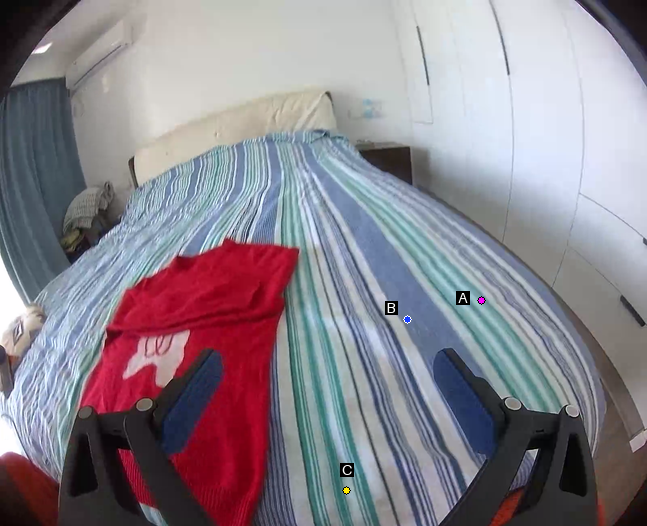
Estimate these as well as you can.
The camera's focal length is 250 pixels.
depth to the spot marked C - 148 millimeters.
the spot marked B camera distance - 282 millimeters.
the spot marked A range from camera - 274 millimeters.
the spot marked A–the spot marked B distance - 104 millimeters.
